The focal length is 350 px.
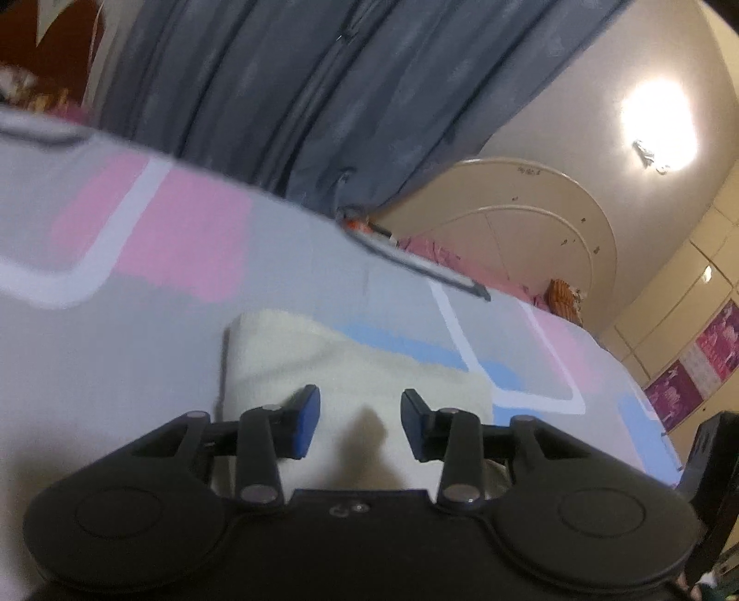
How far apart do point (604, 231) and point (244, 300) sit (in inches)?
77.70

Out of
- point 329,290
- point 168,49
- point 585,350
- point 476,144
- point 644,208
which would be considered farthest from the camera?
point 644,208

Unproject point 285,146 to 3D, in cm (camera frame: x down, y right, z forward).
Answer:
(-55.6, -25.1, 104.1)

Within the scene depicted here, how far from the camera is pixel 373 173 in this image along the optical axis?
43.31 inches

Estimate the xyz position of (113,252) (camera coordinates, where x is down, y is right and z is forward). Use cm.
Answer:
(-4.2, -16.9, 19.0)

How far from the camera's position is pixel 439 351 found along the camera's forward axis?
0.318m

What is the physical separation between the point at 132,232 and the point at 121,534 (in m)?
0.236

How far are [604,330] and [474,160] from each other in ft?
6.181

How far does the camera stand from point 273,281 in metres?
0.263

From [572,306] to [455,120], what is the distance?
49.83 inches

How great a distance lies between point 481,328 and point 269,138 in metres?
0.992

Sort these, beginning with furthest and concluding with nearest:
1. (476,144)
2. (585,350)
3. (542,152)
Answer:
1. (542,152)
2. (476,144)
3. (585,350)

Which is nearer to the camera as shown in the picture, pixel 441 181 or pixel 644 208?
pixel 441 181

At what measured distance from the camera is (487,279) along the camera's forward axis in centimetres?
149.4

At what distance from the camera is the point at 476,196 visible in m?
1.301

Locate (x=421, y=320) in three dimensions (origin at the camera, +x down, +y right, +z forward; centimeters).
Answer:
(0.8, 6.1, 34.1)

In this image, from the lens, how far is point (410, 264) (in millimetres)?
424

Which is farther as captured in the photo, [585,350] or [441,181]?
[441,181]

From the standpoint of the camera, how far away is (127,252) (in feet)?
0.646

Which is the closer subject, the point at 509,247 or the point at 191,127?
the point at 191,127

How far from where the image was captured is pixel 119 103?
77.2 centimetres

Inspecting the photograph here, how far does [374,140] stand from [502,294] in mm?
758

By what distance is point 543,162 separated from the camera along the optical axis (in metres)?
1.232
